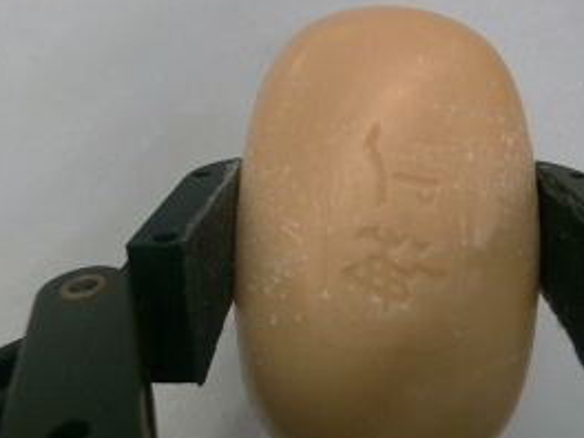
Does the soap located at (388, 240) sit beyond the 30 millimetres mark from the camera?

yes

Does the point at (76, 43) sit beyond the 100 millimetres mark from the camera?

yes

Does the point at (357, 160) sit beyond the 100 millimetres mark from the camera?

no

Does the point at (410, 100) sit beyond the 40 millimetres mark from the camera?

yes

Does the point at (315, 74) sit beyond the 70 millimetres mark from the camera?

yes

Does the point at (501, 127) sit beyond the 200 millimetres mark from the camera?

no

